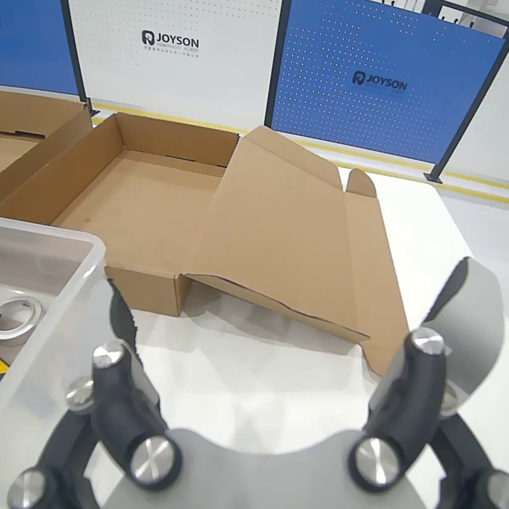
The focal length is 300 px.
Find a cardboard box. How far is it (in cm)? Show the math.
Location: (270, 230)
Endpoints: (35, 174), (394, 269)
Span in pixels = √((394 - 35)² + (269 - 174)²) = 371 px
True span ≈ 47.9 cm
Depth = focal length · true span / span in pixels = 300 · 47.9 / 371 = 38.7 cm
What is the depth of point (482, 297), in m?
0.086
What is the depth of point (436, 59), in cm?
191.9
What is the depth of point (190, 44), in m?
2.014
